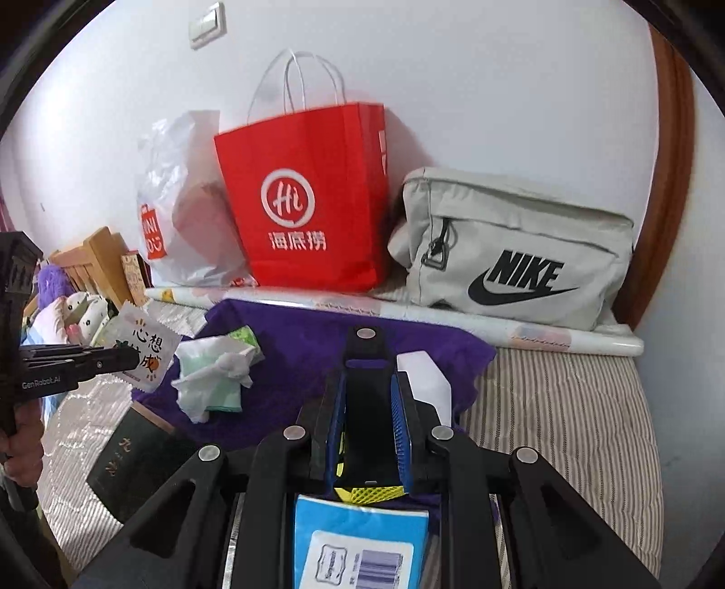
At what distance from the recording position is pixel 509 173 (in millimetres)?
350

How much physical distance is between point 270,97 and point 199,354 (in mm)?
405

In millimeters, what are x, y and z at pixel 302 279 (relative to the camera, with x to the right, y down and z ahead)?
(-105, -45, 428)

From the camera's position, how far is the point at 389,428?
109 millimetres

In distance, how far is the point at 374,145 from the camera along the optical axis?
0.314m

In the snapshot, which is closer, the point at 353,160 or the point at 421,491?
the point at 421,491

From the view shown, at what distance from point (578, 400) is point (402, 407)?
0.284m

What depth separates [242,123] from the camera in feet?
1.228

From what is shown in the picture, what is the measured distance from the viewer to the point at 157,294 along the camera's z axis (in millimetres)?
443

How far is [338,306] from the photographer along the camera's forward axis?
34.9cm

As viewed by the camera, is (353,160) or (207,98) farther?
(207,98)

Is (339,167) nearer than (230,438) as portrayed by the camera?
No

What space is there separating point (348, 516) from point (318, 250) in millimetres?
332

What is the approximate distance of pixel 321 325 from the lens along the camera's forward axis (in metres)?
0.342

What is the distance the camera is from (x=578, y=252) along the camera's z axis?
262 millimetres

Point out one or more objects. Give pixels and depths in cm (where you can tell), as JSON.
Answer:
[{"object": "dark green booklet", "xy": [132, 458]}, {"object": "packet", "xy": [147, 354], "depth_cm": 17.7}, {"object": "purple cloth", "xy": [316, 354], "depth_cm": 32.9}, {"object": "grey Nike bag", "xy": [517, 253], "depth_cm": 28.4}]

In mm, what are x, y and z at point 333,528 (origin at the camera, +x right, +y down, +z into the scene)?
(-22, 139, 134)

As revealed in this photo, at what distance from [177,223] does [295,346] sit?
0.279 meters
